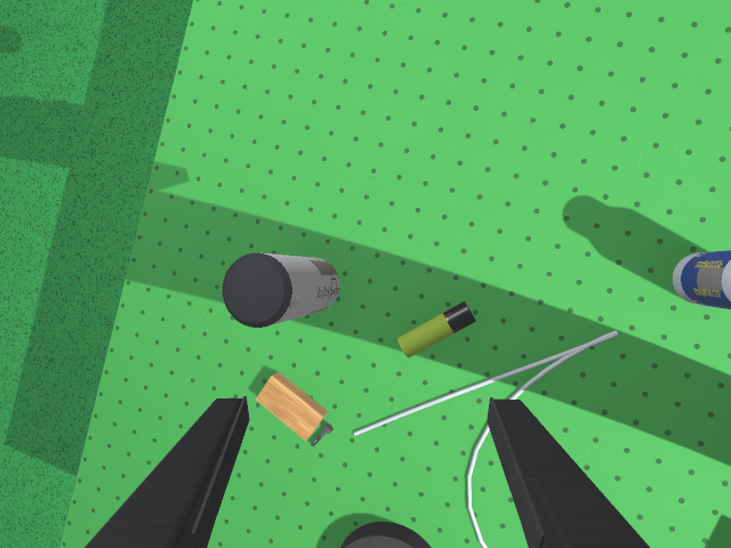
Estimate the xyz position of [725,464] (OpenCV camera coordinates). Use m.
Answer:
(0.297, 0.157, 0.373)

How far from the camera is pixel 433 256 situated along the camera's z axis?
1.385 feet

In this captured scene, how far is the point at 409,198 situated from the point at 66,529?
528 millimetres

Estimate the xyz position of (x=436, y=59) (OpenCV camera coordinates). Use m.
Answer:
(0.066, -0.199, 0.420)

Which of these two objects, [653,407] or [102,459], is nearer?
[653,407]

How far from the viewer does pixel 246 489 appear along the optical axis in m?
0.464

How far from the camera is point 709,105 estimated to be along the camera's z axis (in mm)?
374

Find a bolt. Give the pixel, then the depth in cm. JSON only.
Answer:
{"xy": [322, 434], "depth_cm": 43.9}

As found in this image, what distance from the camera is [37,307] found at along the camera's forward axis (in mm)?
1586

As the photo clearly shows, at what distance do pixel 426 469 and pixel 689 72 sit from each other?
414 millimetres

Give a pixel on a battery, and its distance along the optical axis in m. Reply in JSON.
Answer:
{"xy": [436, 329], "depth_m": 0.401}

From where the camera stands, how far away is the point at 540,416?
40.3 centimetres

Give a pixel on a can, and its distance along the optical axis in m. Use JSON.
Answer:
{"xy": [278, 288], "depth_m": 0.312}

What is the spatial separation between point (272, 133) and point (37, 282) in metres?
1.557

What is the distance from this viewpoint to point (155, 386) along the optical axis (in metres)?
0.485

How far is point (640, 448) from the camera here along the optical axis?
38.7 centimetres

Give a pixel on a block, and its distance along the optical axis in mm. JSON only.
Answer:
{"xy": [291, 405], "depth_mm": 435}

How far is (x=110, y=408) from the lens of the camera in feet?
1.630

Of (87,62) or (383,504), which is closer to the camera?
(383,504)

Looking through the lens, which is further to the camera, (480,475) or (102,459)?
(102,459)

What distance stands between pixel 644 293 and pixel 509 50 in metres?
0.244
